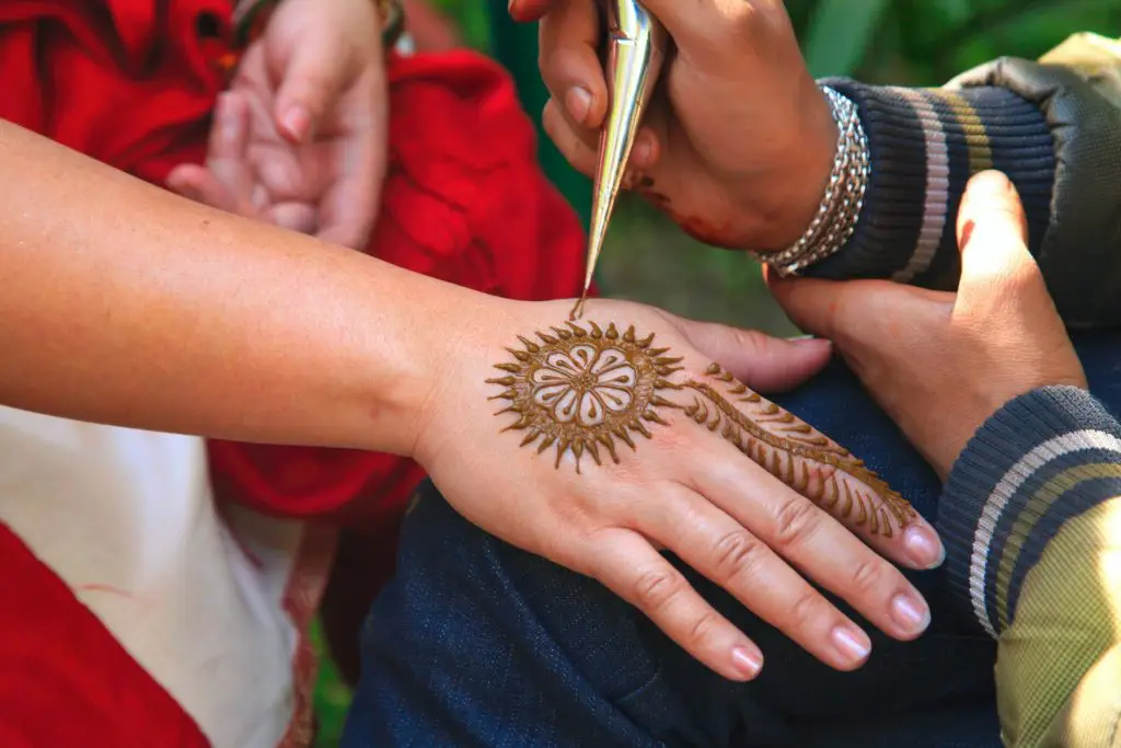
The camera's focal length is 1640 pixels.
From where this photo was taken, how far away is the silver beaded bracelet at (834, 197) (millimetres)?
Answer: 532
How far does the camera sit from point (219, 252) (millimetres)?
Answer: 456
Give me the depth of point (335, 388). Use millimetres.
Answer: 465
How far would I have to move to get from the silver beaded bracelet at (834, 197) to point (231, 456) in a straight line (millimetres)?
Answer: 210
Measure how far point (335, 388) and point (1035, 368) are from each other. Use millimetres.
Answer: 200
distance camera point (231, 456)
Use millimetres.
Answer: 517
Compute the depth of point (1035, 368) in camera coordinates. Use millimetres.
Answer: 471
